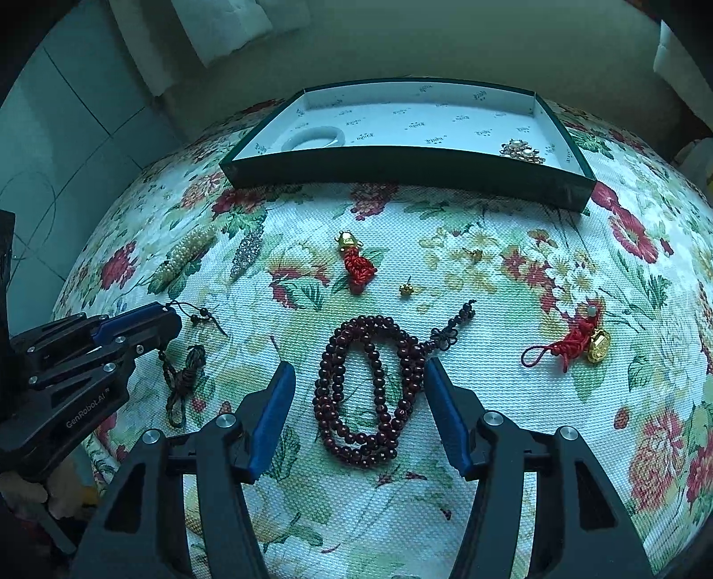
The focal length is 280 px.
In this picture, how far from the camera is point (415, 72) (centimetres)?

39.9

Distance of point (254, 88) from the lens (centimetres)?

47.7

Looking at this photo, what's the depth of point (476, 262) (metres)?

0.155

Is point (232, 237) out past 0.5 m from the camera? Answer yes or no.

No

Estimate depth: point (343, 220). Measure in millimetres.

192

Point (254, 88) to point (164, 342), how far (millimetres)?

645

